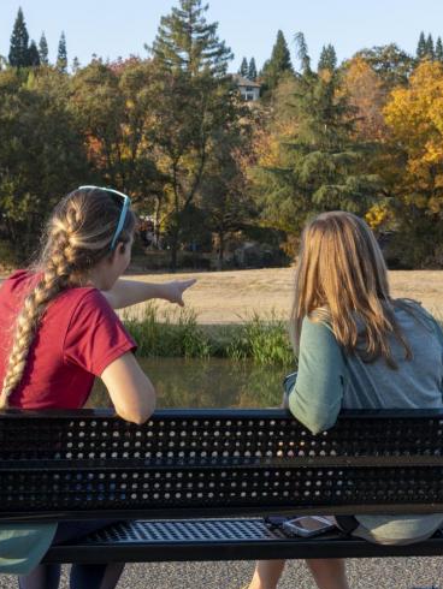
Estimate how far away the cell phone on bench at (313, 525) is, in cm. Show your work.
Edge pixels: (280, 528), (337, 525)
True span ≈ 17.5 cm
Span in the image = sqrt((337 - 280)^2 + (528 - 525)^2) = 57 px
Focal length ≈ 1260 px
Depth = focal length * true span / span in the image = 1260 * 17.5 / 57 = 386.8 cm
